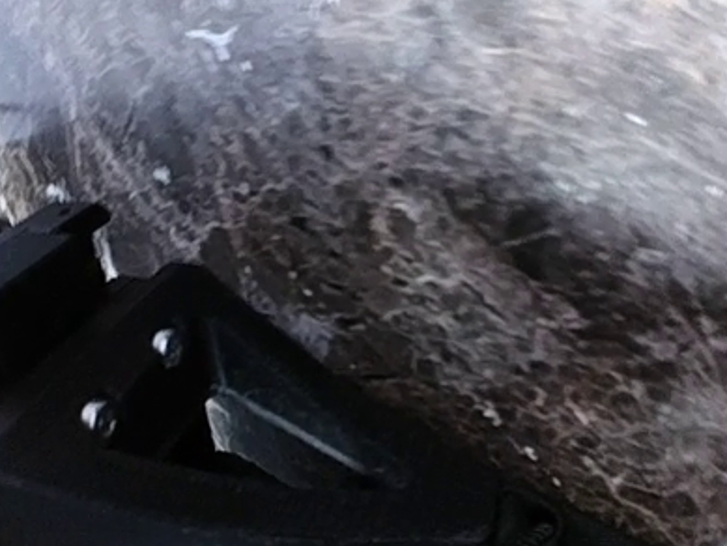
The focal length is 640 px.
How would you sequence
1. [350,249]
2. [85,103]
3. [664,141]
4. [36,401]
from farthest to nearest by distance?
[85,103] > [350,249] > [36,401] > [664,141]

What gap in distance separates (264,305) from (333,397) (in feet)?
0.117

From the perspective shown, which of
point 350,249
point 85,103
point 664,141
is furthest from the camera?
point 85,103

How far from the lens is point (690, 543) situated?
7.6 cm

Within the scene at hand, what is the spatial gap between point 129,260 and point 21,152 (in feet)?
0.382

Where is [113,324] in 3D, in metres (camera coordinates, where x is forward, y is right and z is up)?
(0.109, -0.045, -0.009)

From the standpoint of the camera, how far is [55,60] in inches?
7.50

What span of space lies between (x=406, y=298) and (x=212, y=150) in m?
0.058

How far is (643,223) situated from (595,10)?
0.083ft

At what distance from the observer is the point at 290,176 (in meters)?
0.116

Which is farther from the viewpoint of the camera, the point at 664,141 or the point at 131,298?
the point at 131,298

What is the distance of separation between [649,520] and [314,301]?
0.238ft

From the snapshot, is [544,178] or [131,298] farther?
[131,298]

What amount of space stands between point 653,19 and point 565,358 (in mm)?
46

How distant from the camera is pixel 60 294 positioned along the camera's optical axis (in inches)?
4.48

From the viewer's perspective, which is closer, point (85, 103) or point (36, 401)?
point (36, 401)

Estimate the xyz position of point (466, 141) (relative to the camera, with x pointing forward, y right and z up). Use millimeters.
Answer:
(85, 14, 18)

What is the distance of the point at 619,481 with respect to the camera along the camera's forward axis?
0.272 feet

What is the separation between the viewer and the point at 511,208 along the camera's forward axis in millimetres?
83

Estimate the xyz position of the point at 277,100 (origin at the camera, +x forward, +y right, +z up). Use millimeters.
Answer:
(112, -15, 31)

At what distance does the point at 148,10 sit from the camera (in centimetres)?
13.5

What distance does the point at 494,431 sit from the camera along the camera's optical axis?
9.9cm

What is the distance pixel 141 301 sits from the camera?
0.115 m
